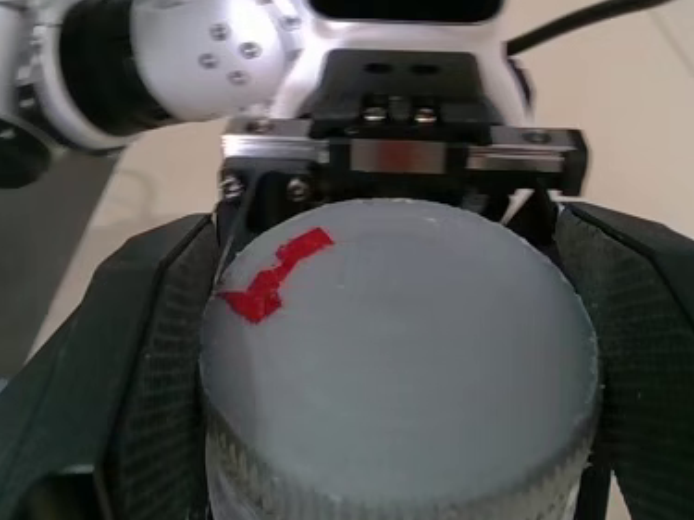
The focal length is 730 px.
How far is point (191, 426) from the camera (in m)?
0.079
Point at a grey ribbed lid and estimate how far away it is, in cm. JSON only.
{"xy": [404, 406], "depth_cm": 7.4}
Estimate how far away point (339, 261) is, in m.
0.089
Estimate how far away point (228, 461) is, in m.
0.075
